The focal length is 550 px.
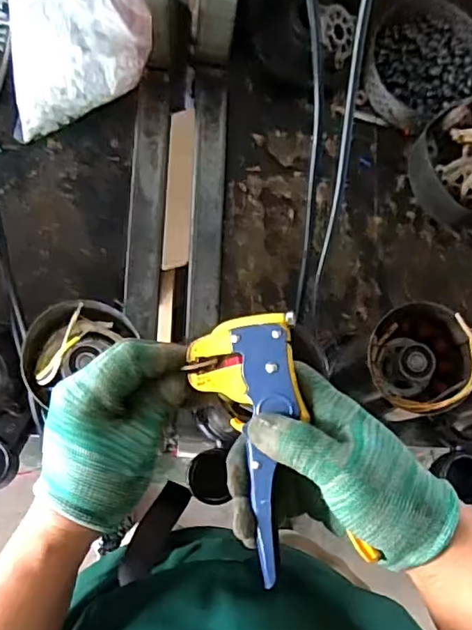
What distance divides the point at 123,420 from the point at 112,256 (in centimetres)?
31.1

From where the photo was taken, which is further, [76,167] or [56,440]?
[76,167]

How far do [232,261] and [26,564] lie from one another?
40.8cm

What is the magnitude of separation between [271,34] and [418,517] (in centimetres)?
57.1

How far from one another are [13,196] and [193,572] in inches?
18.06

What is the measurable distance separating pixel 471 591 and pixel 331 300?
38.2 centimetres

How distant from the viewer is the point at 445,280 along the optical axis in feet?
2.16

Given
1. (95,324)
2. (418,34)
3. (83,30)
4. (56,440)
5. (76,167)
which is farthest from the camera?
(418,34)

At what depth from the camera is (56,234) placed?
0.63 meters

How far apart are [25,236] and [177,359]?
0.34m

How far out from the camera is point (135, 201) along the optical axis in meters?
0.64

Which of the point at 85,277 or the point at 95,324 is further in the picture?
the point at 85,277

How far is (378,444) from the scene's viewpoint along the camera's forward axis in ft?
1.00

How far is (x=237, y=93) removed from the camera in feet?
2.27

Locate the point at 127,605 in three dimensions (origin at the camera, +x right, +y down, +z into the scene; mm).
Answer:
(-76, 202, 350)

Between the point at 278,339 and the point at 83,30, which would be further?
the point at 83,30

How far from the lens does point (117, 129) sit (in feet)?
2.19

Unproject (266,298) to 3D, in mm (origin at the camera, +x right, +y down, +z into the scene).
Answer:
(32, -11, 622)

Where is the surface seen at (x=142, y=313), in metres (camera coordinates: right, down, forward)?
(-0.102, 0.004, 0.605)

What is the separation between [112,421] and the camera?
13.49 inches

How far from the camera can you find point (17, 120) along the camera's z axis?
65.4 centimetres

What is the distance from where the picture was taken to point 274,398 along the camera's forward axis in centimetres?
33.9

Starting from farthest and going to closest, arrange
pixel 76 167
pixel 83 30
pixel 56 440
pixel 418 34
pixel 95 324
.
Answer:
pixel 418 34 → pixel 76 167 → pixel 83 30 → pixel 95 324 → pixel 56 440
